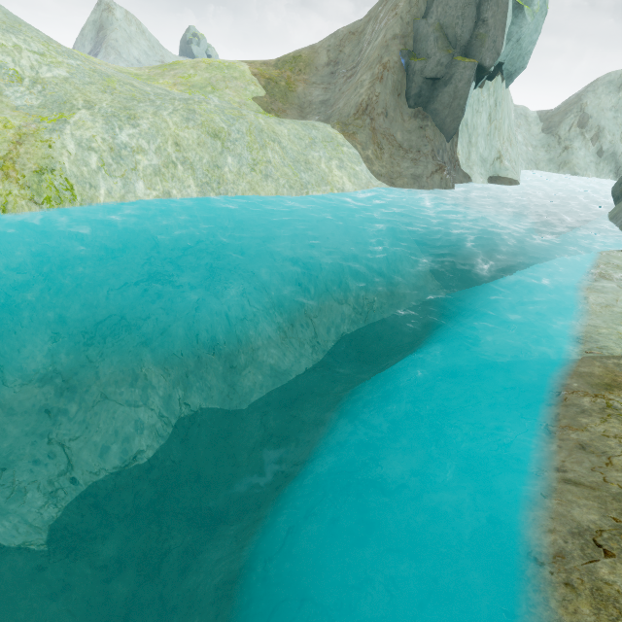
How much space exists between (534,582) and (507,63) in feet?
123

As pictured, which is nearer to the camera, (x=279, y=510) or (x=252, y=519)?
(x=279, y=510)

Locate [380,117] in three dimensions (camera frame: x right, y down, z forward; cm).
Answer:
(546, -1523, 2442)

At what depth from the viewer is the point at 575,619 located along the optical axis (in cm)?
340

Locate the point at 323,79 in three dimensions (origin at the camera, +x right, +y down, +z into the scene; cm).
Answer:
(114, -2167, 2908)

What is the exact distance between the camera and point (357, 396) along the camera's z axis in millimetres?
10344

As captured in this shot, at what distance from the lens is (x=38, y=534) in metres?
9.11

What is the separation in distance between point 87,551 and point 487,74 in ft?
125

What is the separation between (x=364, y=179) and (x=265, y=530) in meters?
20.9

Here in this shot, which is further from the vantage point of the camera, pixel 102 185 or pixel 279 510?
pixel 102 185

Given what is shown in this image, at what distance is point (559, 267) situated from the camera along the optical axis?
13477mm

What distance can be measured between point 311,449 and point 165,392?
6.27 metres

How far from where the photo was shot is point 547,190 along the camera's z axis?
41.1 m

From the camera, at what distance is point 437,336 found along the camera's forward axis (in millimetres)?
12398

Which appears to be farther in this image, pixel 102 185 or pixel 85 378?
pixel 102 185

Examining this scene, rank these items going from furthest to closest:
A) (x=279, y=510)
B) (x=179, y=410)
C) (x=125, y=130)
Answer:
(x=125, y=130) → (x=179, y=410) → (x=279, y=510)

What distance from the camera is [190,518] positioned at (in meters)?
11.1

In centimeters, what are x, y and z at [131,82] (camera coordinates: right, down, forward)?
(-1061, -1355, 1841)

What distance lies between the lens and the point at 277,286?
49.5 feet

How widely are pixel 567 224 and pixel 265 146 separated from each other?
42313 millimetres

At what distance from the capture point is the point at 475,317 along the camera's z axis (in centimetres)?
1180

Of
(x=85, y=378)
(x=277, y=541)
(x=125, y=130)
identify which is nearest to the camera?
(x=277, y=541)

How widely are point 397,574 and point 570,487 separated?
2.94m
